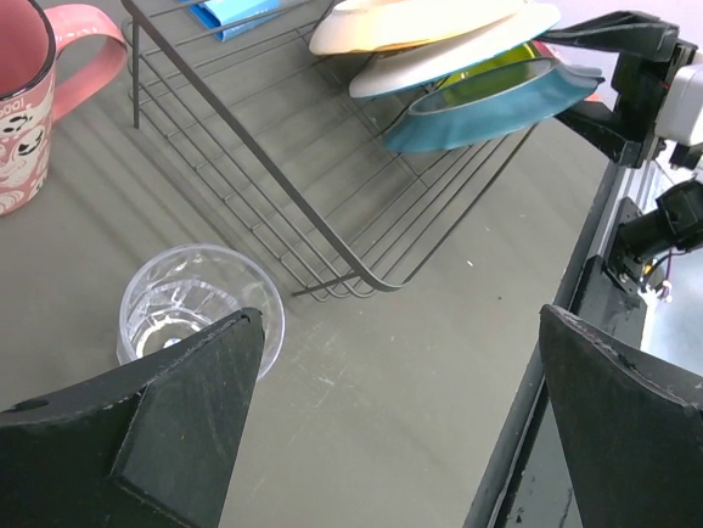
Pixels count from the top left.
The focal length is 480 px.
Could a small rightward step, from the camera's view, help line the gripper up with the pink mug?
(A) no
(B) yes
A

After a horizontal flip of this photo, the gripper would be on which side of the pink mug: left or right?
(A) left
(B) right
A

